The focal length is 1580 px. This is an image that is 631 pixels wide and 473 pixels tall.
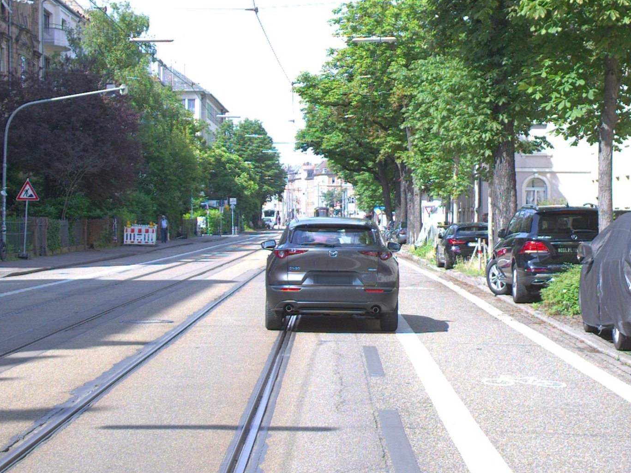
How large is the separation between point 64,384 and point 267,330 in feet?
21.7

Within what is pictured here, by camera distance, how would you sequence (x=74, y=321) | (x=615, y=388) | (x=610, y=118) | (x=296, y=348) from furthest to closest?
(x=610, y=118)
(x=74, y=321)
(x=296, y=348)
(x=615, y=388)

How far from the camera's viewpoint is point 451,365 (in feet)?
53.6

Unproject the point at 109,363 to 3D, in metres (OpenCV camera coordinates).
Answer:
(-2.13, 1.31, 16.43)

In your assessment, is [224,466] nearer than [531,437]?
Yes

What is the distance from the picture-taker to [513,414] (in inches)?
496

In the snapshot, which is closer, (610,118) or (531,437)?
(531,437)

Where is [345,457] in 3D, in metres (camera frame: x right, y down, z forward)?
(0.19, 1.41, 10.18)

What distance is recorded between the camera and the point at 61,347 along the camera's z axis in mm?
18397

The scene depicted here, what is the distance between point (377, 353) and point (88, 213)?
54977mm

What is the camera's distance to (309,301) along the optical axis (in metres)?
20.2

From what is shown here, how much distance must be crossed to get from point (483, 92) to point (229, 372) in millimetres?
22500

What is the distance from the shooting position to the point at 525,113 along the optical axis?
3665cm

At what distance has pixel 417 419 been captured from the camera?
1205cm

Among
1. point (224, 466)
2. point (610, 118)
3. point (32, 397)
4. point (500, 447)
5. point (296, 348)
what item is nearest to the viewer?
point (224, 466)

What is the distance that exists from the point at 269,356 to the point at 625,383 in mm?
3946

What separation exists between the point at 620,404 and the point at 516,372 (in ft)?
8.57

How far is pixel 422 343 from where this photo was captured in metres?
19.1

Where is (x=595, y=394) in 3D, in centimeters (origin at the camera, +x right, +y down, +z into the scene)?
(255, 143, 1436)

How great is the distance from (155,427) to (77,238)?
5746 centimetres

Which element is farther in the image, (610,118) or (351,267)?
(610,118)

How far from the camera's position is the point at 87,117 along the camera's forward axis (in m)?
72.5

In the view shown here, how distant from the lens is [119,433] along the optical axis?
1119cm
